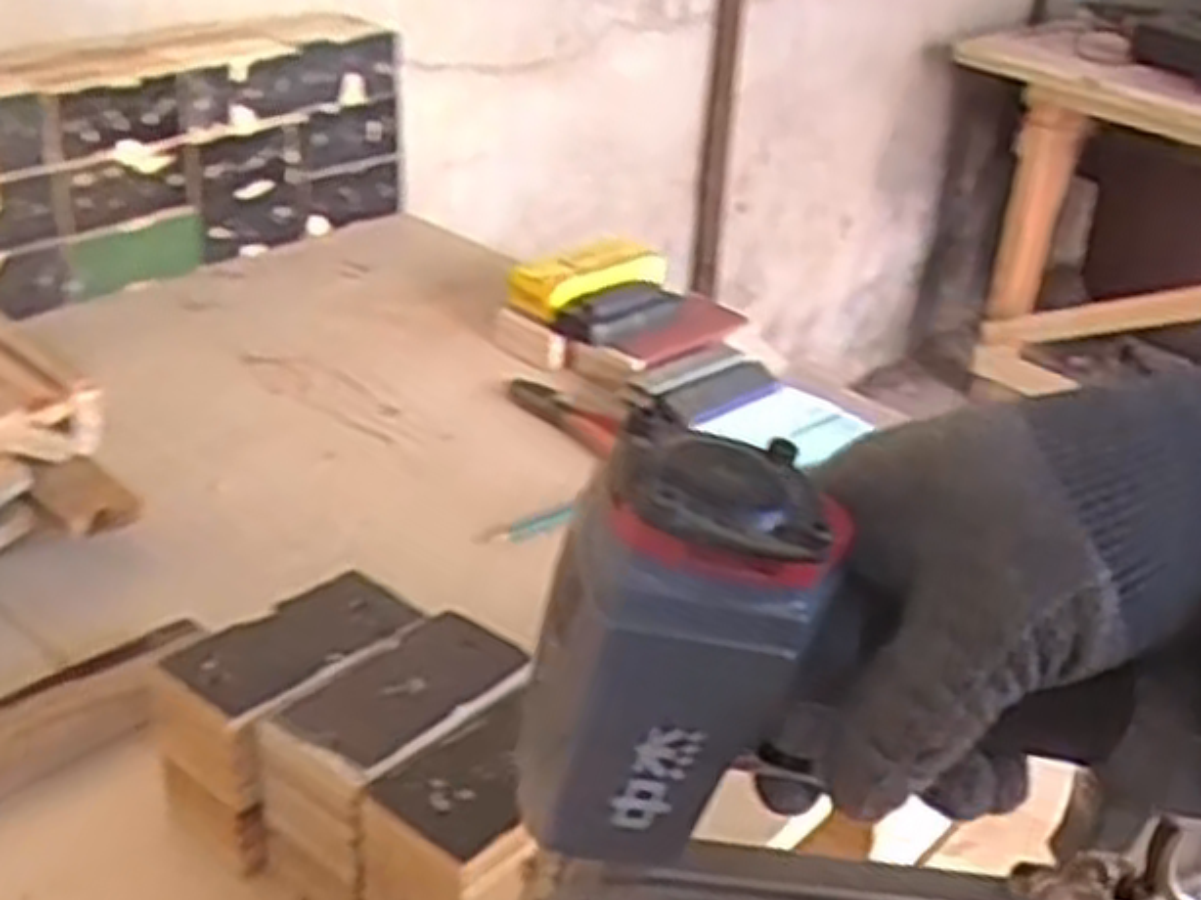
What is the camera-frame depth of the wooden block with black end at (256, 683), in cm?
66.0
